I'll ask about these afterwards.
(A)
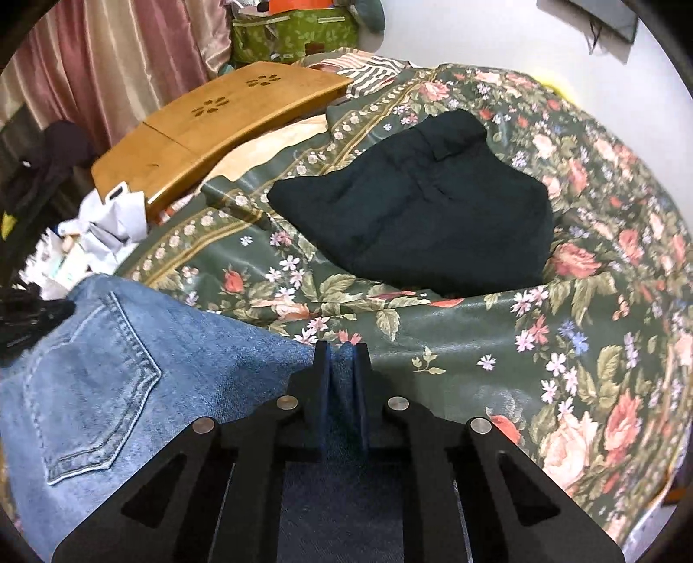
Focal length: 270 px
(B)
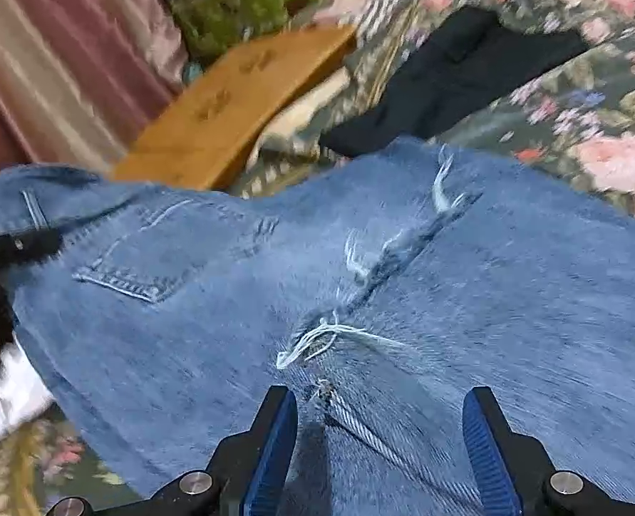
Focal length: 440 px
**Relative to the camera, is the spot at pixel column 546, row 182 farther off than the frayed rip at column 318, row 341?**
Yes.

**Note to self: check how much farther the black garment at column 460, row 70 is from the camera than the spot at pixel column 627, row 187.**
About 9 inches.

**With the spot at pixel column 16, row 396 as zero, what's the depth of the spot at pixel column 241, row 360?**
About -18 inches.

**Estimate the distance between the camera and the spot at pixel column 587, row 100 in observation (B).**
About 10 inches.

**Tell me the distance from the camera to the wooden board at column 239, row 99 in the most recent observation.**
About 27 inches.

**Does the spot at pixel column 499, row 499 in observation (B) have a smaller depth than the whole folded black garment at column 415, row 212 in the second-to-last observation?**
Yes.

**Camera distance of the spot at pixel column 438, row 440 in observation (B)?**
About 4 inches.

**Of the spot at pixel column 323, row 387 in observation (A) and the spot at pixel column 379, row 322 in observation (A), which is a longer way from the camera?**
The spot at pixel column 379, row 322 in observation (A).

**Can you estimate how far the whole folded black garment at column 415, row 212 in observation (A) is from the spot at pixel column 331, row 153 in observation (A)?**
About 5 inches.

